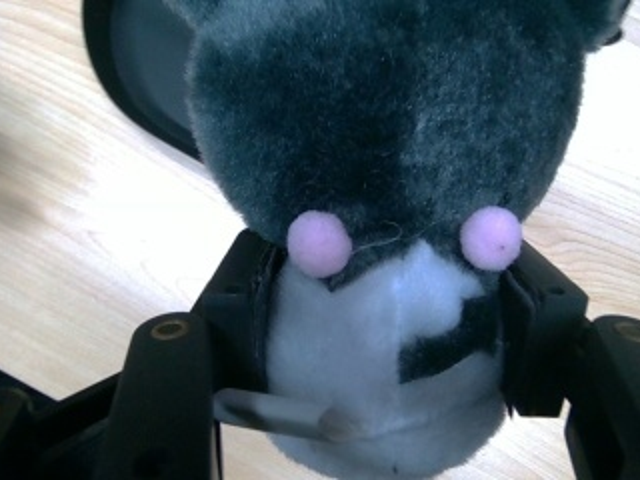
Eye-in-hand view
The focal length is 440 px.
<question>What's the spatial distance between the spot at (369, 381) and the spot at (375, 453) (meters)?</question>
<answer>About 0.013 meters.</answer>
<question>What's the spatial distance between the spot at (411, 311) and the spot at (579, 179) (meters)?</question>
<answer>About 0.271 meters.</answer>
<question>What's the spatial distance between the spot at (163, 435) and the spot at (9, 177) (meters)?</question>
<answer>About 0.364 meters.</answer>
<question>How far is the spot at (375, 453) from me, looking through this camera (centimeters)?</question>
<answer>It's about 6.6 centimeters away.</answer>
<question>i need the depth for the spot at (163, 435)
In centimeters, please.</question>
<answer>It's 5.0 centimeters away.</answer>
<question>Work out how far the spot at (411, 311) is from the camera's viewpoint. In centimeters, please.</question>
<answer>About 6.1 centimeters.</answer>
